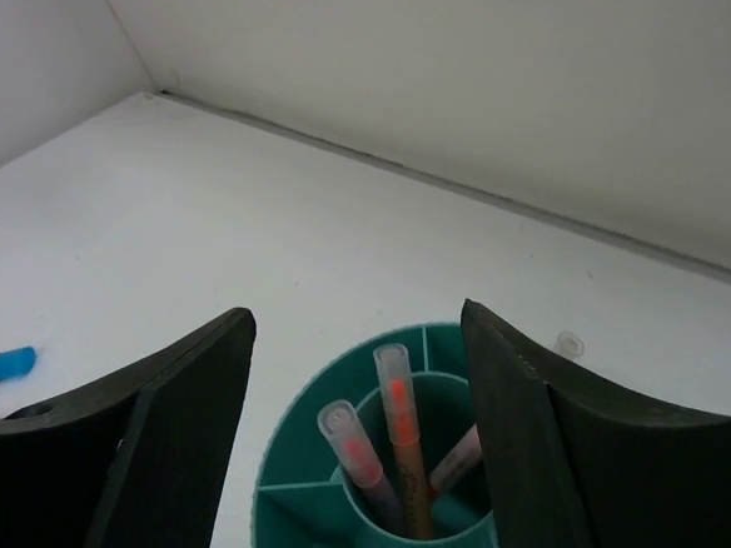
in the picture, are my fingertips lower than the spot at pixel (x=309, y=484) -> No.
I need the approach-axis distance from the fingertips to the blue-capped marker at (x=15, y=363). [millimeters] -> 114 millimeters or so.
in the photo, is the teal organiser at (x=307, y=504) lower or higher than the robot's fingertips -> The teal organiser at (x=307, y=504) is lower in the photo.
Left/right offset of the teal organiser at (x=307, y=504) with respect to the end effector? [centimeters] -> From here, 2.3 centimeters to the left.
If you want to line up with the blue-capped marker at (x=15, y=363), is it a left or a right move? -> The blue-capped marker at (x=15, y=363)? left.
